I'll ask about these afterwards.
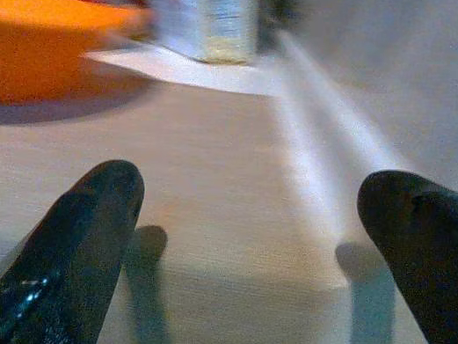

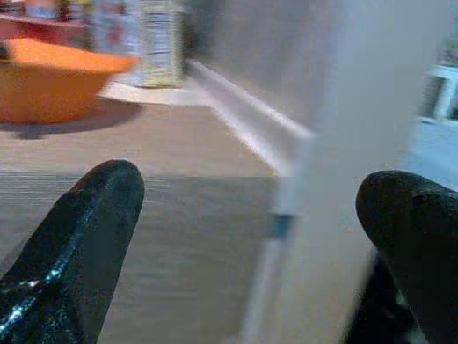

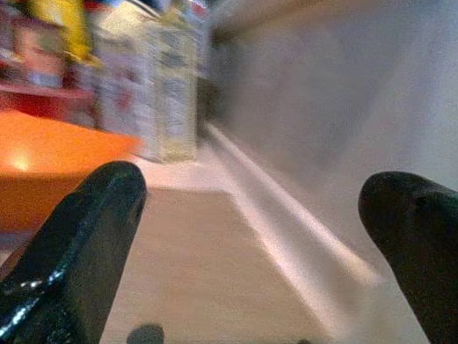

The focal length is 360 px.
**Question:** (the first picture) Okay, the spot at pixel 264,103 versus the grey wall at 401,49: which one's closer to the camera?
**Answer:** grey wall at 401,49

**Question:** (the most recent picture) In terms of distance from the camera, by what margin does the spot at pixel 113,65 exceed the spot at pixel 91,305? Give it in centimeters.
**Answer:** 43.5

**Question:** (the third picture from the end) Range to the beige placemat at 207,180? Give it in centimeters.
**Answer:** 17.5

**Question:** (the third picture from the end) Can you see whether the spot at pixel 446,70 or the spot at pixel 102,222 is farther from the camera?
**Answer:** spot at pixel 446,70

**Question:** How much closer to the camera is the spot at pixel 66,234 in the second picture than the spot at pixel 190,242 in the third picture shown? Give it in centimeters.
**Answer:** 21.4

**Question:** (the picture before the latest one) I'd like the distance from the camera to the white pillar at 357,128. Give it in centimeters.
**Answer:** 28.2

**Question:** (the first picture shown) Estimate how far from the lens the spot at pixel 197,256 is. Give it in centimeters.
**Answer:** 12.7

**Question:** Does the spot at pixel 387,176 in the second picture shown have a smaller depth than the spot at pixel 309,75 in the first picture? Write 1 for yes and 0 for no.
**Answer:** 1

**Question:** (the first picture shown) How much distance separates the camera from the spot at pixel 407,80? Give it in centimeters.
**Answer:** 15.8

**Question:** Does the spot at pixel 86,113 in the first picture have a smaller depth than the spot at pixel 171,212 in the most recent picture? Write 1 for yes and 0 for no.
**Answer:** 1

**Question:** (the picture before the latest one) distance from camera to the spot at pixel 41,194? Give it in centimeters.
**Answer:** 24.2

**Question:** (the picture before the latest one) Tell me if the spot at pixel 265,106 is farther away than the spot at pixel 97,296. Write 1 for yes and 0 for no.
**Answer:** 1

